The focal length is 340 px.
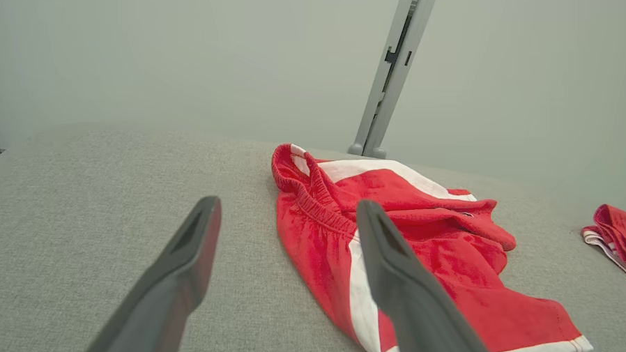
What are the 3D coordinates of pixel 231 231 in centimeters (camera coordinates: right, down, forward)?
(-8.0, 5.4, 32.6)

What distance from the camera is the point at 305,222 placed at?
32.6 centimetres

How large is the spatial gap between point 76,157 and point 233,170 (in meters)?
0.191

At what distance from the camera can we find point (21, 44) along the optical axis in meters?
0.714

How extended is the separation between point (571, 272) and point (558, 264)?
15 mm

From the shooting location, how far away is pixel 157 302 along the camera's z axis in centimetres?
6.5

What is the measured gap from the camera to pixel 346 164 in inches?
16.71

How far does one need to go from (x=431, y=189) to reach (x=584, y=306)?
0.195 metres

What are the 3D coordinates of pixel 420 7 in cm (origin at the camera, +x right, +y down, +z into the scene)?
(24.5, -38.7, 81.8)

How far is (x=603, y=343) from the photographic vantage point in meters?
0.327

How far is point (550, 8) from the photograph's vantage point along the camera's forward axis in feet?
2.793

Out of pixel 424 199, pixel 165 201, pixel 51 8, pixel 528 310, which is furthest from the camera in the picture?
pixel 51 8

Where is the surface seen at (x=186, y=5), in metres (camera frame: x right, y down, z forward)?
(-0.281, -0.380, 0.745)

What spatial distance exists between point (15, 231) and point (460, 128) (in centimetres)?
99.2

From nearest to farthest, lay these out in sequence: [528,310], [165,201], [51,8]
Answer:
[528,310] → [165,201] → [51,8]

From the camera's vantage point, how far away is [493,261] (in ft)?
1.105

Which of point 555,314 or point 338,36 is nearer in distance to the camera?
point 555,314

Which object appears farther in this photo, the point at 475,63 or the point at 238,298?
the point at 475,63

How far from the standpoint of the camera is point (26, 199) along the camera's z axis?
30.5cm

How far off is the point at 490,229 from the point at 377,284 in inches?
14.04

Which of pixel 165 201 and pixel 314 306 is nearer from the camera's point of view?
pixel 314 306

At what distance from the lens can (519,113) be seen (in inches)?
38.62

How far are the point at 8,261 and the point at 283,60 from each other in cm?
70.8
